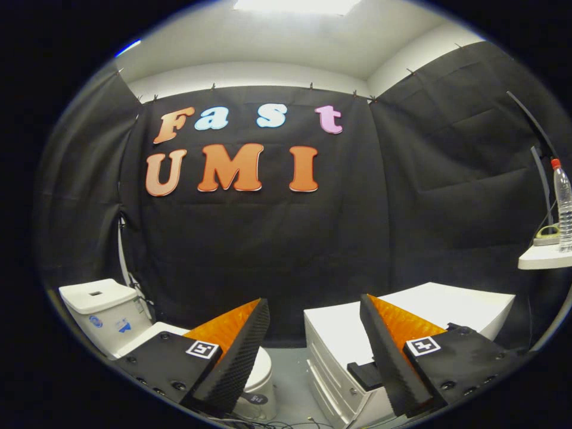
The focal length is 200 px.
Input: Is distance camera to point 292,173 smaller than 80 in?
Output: Yep.
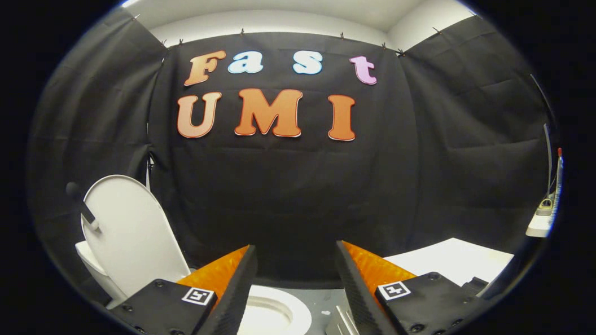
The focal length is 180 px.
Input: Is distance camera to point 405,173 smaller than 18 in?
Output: Nope.
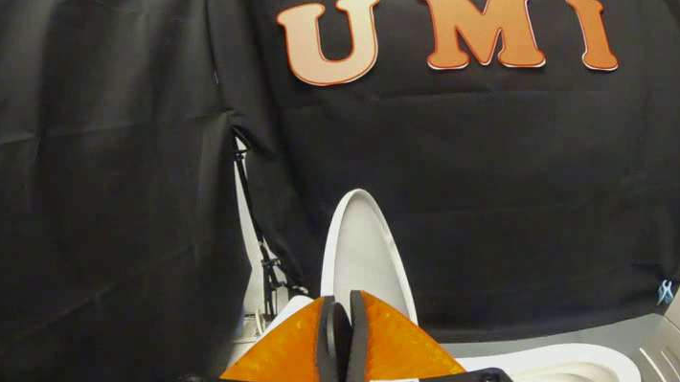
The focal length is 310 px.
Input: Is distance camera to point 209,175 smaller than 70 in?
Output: Yep.
